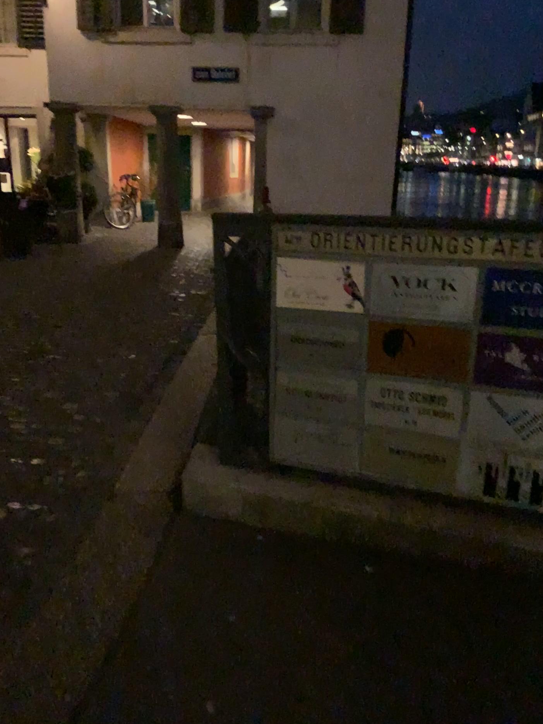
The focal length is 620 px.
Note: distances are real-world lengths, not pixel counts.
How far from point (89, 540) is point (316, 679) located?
1.09 meters

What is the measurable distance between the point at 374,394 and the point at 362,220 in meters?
0.60

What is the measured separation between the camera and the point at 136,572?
7.20ft

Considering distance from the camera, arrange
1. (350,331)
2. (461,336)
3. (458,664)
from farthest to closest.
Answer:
(350,331), (461,336), (458,664)

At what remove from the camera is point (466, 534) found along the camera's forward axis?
6.91 feet

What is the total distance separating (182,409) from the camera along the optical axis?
3.67 meters

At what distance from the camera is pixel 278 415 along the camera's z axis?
234cm

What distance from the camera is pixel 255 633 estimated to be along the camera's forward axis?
72.9 inches

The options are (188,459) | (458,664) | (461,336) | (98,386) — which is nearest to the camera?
(458,664)

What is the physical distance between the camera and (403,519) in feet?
7.17

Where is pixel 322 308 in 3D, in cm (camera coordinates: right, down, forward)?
(18, -19, 215)

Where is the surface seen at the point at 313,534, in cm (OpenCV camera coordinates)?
(15, 64, 228)

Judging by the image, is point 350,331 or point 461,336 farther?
point 350,331

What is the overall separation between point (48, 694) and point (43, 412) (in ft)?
7.29

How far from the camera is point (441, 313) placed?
2.00 meters

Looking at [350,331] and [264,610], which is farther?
[350,331]

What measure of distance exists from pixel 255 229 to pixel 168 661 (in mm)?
1421

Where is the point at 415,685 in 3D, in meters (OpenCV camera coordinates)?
(0.38, 0.86, 1.64)

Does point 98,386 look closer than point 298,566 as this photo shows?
No

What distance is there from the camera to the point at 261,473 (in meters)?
2.45

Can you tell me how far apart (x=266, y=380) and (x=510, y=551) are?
1046 millimetres

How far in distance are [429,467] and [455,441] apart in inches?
5.6

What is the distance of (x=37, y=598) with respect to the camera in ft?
6.91
